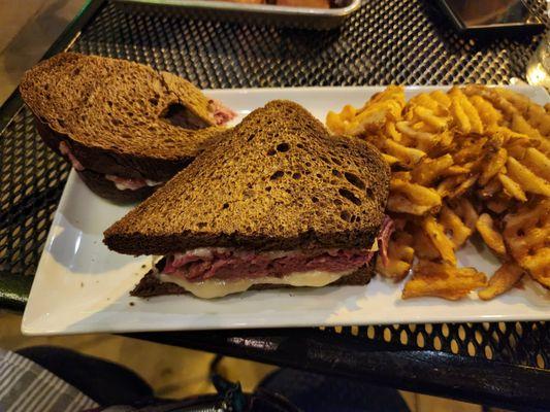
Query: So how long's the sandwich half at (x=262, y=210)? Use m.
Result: Around 0.14 meters
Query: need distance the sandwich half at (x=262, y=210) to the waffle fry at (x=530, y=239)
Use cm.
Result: Around 12 centimeters
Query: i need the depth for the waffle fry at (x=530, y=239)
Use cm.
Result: Around 25 centimeters
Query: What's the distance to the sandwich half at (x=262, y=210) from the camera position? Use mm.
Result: Around 246 millimeters
